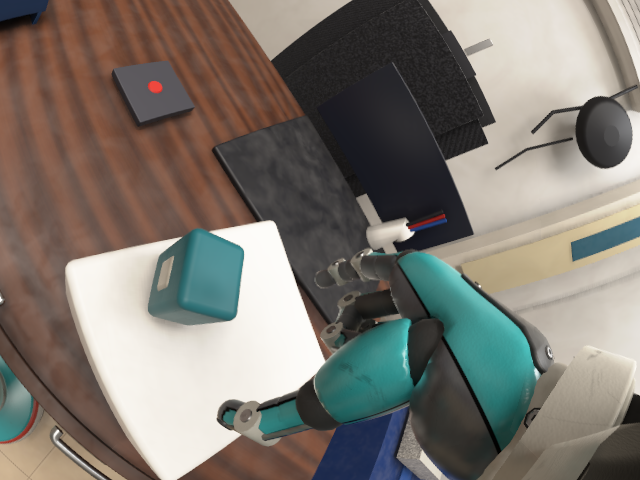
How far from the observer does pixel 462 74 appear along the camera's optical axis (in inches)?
25.44

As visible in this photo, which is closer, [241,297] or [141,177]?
[241,297]

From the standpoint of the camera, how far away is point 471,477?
0.030 m

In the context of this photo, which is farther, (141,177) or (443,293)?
(141,177)

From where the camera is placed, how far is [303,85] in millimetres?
860

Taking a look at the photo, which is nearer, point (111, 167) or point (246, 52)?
point (111, 167)

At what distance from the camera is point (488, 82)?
108.7 centimetres

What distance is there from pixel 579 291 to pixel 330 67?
2077mm

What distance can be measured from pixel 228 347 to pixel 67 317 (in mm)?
186

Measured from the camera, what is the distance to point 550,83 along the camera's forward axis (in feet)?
3.032

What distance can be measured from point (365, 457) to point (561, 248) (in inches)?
53.95

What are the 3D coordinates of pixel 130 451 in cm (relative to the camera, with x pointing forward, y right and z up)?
(19.7, -20.9, -23.3)

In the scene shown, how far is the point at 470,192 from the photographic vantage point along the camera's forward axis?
1429 millimetres

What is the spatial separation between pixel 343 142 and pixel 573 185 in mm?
1443

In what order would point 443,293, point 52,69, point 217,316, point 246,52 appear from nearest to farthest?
point 443,293
point 217,316
point 52,69
point 246,52

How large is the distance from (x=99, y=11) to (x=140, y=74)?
20.0cm

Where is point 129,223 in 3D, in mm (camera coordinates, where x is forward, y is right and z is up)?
(289, -233, 20)

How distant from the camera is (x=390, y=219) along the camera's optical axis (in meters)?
0.720

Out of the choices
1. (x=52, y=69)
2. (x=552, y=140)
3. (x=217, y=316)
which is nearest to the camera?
(x=217, y=316)

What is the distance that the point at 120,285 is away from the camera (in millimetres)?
161

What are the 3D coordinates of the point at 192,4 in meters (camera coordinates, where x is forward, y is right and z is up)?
(0.456, -0.305, 0.564)

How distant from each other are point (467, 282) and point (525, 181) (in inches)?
64.95

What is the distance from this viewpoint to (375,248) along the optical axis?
0.729 m
